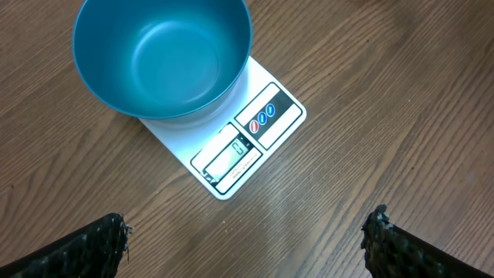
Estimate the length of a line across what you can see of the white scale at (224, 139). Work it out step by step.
Real span ≈ 15.2 cm
Edges: (181, 162), (269, 73)
Span in pixels = √((269 - 181)² + (162 - 73)²) = 125 px
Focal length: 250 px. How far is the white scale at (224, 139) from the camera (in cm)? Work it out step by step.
Distance = focal length · real span / span in pixels = 250 · 15.2 / 125 = 30.4 cm
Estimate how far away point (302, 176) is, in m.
0.309
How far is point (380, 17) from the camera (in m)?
0.356
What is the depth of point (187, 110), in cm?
27.7
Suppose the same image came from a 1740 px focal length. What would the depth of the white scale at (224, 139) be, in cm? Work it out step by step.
Distance = focal length · real span / span in pixels = 1740 · 15.2 / 125 = 211.6 cm
